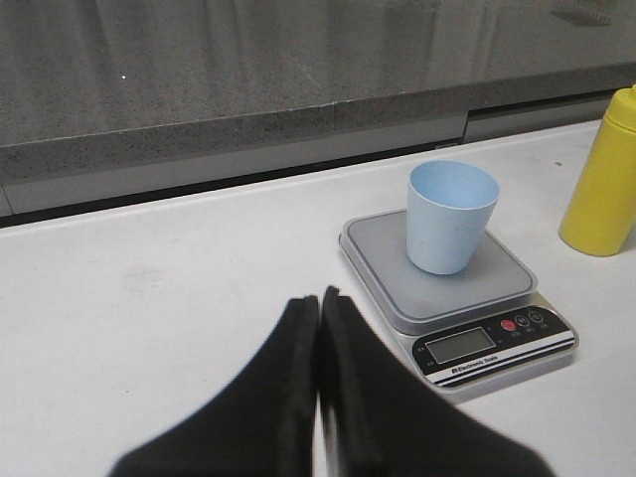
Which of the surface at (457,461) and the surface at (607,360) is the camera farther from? The surface at (607,360).
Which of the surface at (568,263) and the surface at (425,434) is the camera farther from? The surface at (568,263).
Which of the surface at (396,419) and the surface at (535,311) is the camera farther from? The surface at (535,311).
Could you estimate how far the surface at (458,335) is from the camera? 40.6 centimeters.
